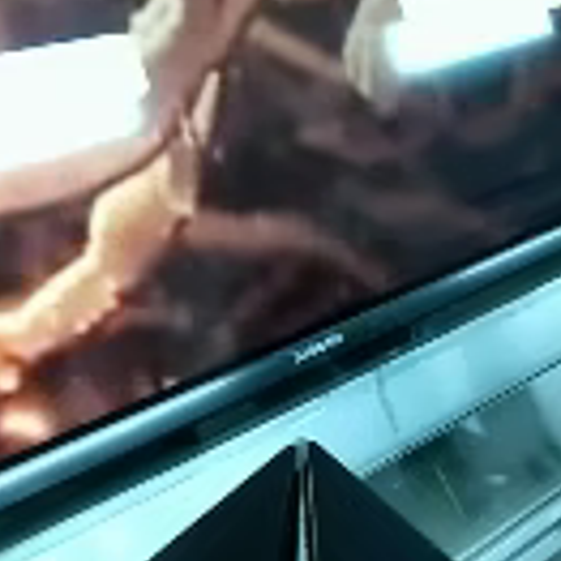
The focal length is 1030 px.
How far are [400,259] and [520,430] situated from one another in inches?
4.05

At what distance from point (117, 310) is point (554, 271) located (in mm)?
250

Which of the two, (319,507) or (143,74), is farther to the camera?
(143,74)

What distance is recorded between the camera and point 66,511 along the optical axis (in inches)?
14.59

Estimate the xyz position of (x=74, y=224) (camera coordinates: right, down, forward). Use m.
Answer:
(-0.079, -0.021, 0.401)

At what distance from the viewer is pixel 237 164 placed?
44.9cm

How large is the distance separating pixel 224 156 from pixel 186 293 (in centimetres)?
6.5

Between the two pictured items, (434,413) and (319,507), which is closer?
(319,507)

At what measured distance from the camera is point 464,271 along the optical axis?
1.696 feet

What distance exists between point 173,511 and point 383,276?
0.161 m

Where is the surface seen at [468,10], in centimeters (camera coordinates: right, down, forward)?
(10.0, -14.3, 54.8)

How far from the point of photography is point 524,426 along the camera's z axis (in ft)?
1.643

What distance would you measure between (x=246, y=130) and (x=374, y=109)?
77 millimetres

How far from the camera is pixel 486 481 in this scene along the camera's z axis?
0.479m

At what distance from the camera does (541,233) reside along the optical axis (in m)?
0.555

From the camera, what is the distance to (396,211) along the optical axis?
49.7 centimetres

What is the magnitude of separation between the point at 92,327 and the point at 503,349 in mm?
211

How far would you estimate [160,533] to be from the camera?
0.383 metres

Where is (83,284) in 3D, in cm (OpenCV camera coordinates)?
(-7.6, 0.2, 39.7)

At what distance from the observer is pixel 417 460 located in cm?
46.0

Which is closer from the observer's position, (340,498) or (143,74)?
(340,498)
